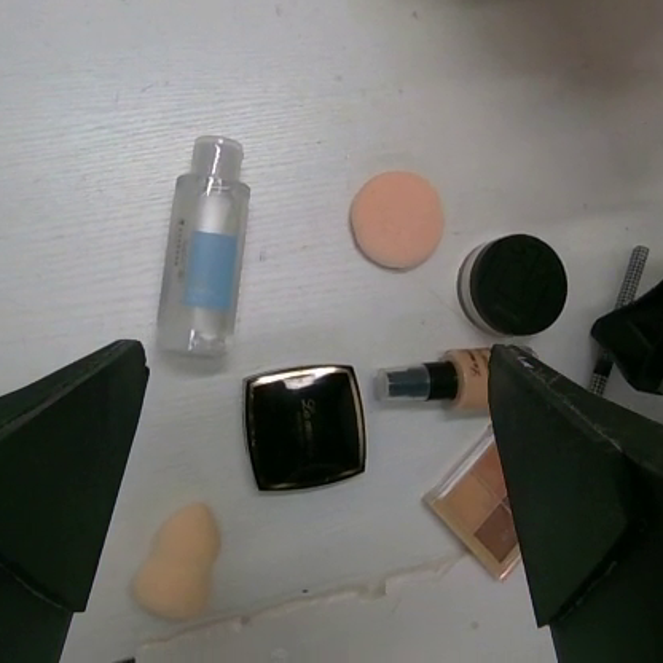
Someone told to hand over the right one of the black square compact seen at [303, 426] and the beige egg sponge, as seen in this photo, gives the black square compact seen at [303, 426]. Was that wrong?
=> no
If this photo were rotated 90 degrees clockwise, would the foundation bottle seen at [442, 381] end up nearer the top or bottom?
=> bottom
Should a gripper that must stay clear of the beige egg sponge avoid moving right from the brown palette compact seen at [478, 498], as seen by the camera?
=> no
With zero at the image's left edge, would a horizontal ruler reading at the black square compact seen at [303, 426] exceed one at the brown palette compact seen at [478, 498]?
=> no
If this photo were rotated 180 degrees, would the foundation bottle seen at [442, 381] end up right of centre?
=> no
